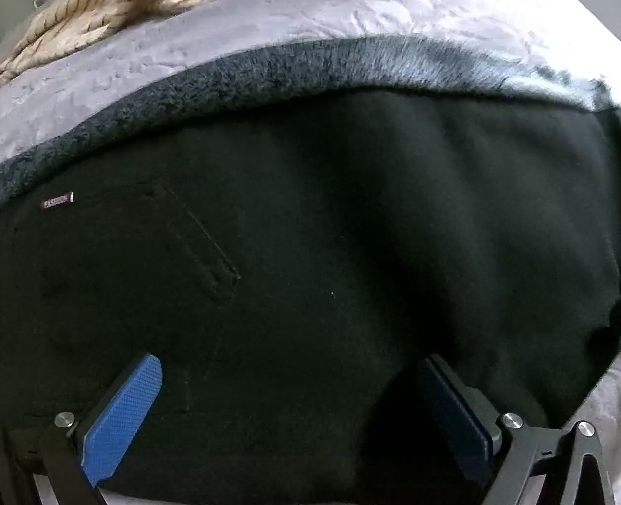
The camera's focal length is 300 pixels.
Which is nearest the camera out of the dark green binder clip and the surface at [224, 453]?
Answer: no dark green binder clip in view
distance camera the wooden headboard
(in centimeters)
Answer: can't see any wooden headboard
